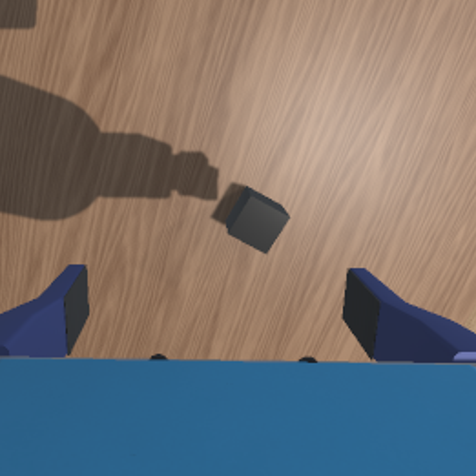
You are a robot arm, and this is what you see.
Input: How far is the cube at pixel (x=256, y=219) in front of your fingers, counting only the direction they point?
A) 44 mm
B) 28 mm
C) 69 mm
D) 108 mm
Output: D)
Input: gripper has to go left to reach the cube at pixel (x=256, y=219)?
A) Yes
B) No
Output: B)
